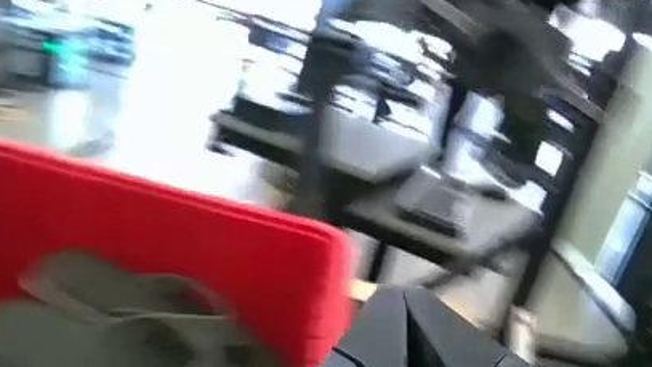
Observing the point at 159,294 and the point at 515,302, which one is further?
the point at 515,302

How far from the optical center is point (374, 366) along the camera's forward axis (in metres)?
0.068

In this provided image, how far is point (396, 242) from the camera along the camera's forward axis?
1.098 meters

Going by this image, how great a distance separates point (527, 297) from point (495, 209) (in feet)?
2.112

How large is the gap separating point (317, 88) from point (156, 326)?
0.388 meters

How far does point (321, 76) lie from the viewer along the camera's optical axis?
0.746m

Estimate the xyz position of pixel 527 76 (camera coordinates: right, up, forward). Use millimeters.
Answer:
(140, 74, 355)

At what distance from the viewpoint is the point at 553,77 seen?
1.167ft

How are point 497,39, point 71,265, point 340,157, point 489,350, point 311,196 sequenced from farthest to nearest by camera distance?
point 340,157
point 311,196
point 71,265
point 497,39
point 489,350

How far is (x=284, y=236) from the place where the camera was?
58.7cm

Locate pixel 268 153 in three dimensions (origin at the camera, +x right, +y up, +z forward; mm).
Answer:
(-134, 70, 1239)

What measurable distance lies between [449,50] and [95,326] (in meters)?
0.445

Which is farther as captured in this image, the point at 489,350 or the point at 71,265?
the point at 71,265

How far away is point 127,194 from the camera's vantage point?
58.9 cm

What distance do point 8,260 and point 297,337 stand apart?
34.3 centimetres

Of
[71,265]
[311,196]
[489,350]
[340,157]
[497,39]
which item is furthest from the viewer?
[340,157]

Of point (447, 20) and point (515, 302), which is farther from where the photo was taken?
point (515, 302)

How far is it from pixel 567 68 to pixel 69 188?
0.514 meters

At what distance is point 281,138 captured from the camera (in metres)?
1.238

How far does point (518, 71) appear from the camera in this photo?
1.172 feet

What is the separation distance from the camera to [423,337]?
81 millimetres

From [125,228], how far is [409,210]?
678 mm

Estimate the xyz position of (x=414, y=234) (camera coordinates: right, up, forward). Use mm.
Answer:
(187, -109, 1084)
